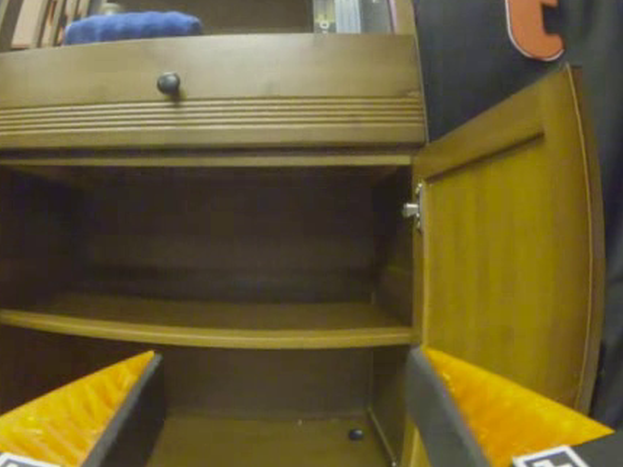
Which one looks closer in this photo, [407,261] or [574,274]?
[574,274]

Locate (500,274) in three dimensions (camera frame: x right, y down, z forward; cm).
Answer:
(13.5, 3.7, 31.4)

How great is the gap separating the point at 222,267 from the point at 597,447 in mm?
775

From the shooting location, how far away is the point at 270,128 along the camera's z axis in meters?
0.465

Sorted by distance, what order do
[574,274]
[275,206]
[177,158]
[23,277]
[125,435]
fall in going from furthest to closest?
[275,206] > [23,277] > [177,158] > [574,274] > [125,435]

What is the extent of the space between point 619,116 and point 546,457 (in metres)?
1.153

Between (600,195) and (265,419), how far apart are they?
0.794 metres

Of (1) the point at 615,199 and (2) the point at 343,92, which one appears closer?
(2) the point at 343,92

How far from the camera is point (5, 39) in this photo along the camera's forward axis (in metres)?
0.461

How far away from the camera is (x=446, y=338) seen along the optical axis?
1.352 ft

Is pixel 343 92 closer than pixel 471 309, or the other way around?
pixel 471 309

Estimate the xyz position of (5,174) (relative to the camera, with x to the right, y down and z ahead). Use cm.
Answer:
(-40.7, -7.4, 51.8)

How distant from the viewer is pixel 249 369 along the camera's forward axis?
84.3cm

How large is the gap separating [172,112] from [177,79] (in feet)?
0.134

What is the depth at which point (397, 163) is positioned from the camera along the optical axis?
0.496 meters

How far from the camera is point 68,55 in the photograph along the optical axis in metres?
0.438

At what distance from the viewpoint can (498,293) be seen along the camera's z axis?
1.038 ft

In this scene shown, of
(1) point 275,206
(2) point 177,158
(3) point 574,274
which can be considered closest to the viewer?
(3) point 574,274

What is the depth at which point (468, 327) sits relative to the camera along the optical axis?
36.6 centimetres

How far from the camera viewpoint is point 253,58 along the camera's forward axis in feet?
1.521

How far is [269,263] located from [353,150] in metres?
0.398

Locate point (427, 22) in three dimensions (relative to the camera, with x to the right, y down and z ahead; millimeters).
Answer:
(265, -515, 899)

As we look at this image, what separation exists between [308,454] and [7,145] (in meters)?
0.667
